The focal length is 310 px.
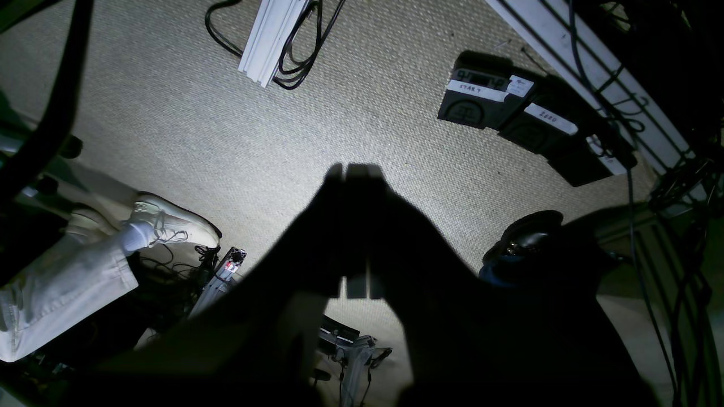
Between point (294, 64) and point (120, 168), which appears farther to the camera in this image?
point (120, 168)

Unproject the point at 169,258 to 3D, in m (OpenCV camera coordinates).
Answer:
(-0.925, 0.261, 1.477)

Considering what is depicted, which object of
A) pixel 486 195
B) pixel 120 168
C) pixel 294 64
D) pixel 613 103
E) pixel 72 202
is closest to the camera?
pixel 613 103

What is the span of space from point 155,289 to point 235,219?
1.048 metres

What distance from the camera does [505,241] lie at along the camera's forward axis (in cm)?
81.7

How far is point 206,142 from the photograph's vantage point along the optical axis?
0.828 meters

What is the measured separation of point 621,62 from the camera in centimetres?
40.0

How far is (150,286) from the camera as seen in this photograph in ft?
5.635

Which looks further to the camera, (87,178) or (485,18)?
(87,178)

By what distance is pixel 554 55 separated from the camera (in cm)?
41.2

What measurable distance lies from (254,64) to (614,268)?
90.8cm

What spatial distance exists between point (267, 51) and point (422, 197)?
1.563ft

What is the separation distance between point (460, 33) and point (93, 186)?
1341 mm

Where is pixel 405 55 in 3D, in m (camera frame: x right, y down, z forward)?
(0.074, -0.260, 0.540)

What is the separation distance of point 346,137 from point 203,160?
45.9 centimetres

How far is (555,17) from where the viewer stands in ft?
1.242

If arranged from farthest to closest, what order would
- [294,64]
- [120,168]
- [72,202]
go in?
1. [72,202]
2. [120,168]
3. [294,64]

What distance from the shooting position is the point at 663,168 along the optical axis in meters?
0.496

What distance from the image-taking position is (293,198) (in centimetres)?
91.9

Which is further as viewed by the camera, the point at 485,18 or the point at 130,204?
the point at 130,204

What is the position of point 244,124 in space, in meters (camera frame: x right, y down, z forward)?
(-0.288, -0.193, 0.751)

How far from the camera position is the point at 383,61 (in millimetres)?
559

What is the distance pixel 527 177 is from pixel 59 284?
1.289m
